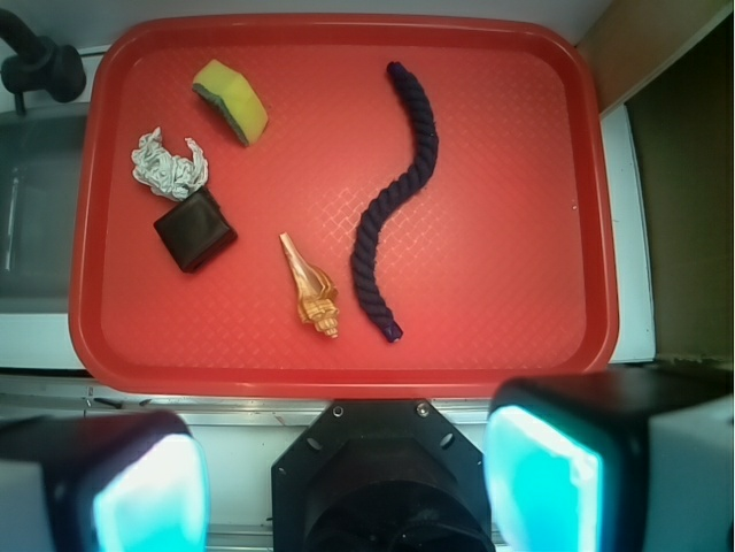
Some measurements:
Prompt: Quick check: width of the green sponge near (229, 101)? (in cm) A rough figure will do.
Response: 3 cm.

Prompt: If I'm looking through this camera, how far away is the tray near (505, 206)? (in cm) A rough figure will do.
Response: 29 cm.

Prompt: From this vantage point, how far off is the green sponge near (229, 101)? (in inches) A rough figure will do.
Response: 10 in.

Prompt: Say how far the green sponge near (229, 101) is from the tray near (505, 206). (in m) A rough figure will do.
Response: 0.22 m.

